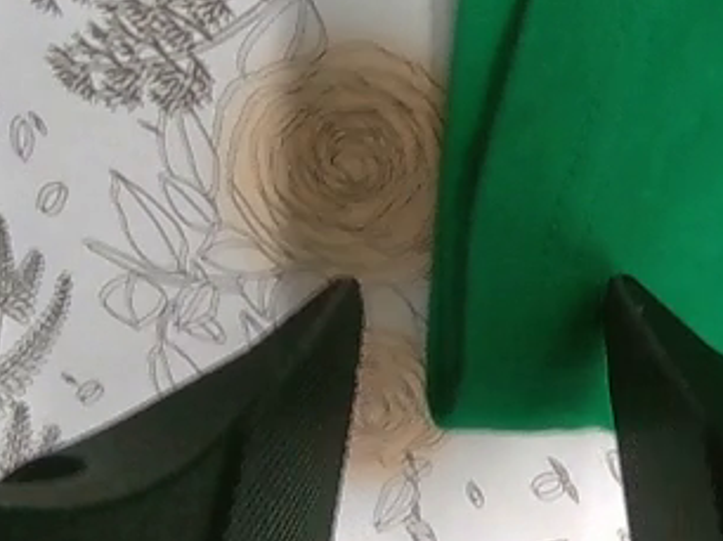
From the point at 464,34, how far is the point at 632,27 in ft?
0.08

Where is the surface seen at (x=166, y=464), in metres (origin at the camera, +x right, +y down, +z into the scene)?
(-0.016, 0.016, 0.081)

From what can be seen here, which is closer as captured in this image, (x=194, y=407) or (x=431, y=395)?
(x=194, y=407)

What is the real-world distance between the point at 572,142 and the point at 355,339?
0.145ft

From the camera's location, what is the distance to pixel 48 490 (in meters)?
0.07

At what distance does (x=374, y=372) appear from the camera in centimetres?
16.2

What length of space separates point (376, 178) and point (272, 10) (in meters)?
0.03

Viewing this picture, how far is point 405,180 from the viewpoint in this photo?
0.482 ft

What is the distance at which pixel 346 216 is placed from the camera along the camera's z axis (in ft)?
0.49

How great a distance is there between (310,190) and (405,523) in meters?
0.07

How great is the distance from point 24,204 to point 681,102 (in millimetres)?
102

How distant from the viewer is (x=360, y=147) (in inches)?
5.71

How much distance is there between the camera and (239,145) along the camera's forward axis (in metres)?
0.14

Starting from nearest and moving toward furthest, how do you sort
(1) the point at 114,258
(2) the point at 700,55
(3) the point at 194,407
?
(3) the point at 194,407
(2) the point at 700,55
(1) the point at 114,258

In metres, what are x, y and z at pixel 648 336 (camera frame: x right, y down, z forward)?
(0.036, 0.008, 0.113)

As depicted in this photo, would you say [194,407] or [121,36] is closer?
[194,407]

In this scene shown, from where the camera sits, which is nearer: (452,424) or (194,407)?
(194,407)

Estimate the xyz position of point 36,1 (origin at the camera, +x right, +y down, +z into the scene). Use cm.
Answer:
(-4.7, -3.9, 13.7)

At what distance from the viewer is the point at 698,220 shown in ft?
0.47

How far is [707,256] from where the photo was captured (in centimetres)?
14.7

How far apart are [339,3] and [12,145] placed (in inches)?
2.12

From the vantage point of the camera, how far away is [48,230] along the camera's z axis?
0.499 feet

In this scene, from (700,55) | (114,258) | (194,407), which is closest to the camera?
(194,407)
